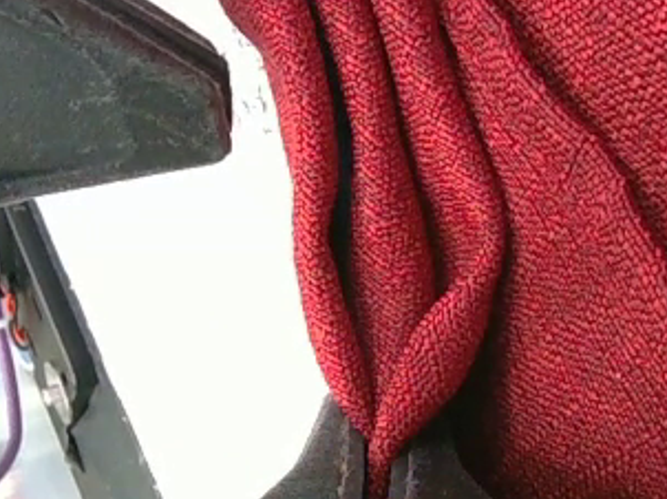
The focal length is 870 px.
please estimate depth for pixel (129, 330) 30.1 centimetres.
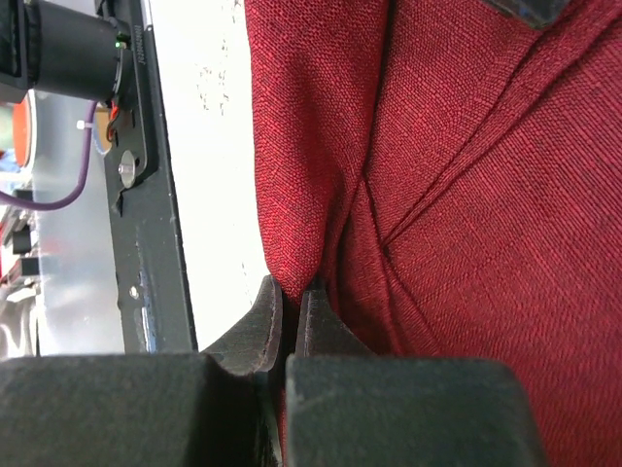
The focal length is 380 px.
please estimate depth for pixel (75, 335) 47.7 centimetres.
